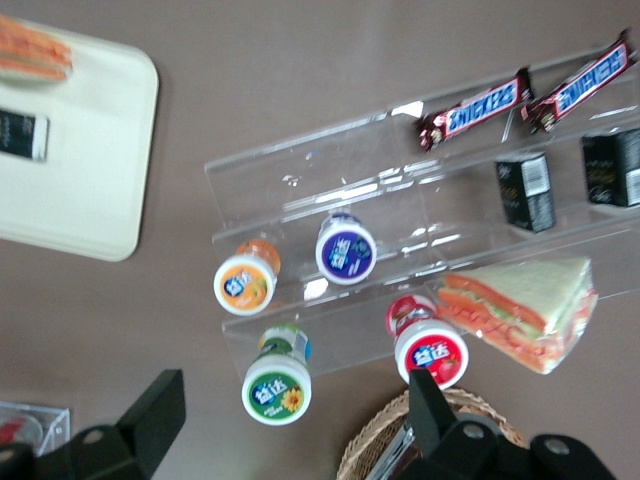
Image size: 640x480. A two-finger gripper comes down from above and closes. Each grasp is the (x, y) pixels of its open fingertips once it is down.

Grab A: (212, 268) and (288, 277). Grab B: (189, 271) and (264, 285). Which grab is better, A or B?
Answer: A

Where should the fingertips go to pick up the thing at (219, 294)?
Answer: [[216, 255], [283, 296]]

